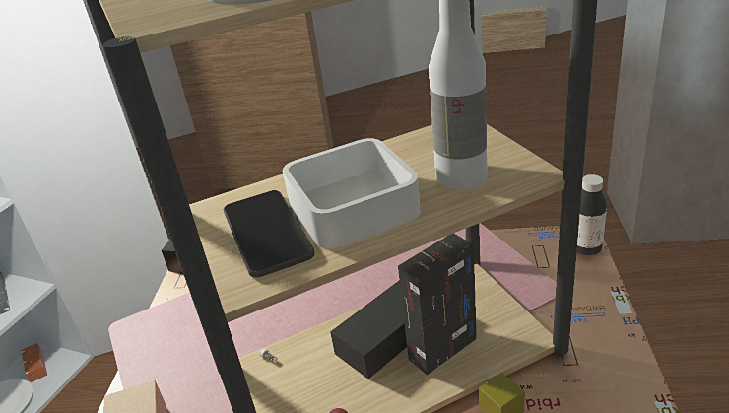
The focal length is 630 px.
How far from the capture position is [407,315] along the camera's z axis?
31.67 inches

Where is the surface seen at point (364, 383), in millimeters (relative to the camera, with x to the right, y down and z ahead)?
(-1, 234, 834)

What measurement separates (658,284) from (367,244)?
1.71 metres

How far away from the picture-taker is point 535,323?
885mm

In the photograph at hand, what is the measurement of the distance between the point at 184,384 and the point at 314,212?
407 mm

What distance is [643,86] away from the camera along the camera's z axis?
6.496ft

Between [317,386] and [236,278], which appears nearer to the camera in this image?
[236,278]

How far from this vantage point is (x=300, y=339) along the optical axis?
91.6 cm

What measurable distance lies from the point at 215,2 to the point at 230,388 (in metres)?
0.36

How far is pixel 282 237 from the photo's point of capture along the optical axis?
2.175 ft

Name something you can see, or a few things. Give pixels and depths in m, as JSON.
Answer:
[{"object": "phone", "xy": [267, 234], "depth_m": 0.671}, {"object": "box", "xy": [438, 302], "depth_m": 0.785}, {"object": "tray", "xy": [349, 183], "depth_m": 0.746}, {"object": "bottle", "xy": [591, 216], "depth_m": 0.971}]

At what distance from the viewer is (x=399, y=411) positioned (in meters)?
0.79

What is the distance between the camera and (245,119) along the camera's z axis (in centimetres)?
267.7

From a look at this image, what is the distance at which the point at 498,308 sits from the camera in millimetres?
920

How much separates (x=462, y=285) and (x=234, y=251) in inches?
11.83

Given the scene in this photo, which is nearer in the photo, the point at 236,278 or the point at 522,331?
the point at 236,278

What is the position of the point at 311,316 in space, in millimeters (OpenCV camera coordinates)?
(-81, 169, 969)
